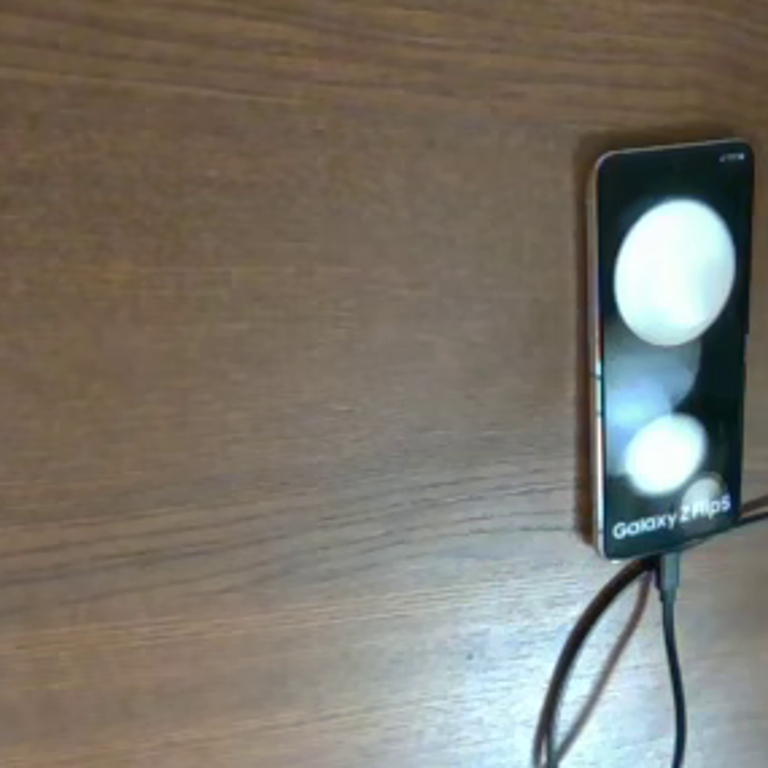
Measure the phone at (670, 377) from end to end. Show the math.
Physical size ≈ 16.4 cm
Edges: (670, 146), (670, 551)
Size in pixels = 551 − 146 = 405 px
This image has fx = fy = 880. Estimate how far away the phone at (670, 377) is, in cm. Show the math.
Depth = focal length × physical size ÷ size in pixels = 880 × 16.4 ÷ 405 = 35.6 cm
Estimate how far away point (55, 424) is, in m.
0.280
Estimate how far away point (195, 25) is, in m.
0.261
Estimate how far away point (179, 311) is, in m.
0.283
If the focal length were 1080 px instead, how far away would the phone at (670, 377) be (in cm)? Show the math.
Depth = focal length × physical size ÷ size in pixels = 1080 × 16.4 ÷ 405 = 43.7 cm
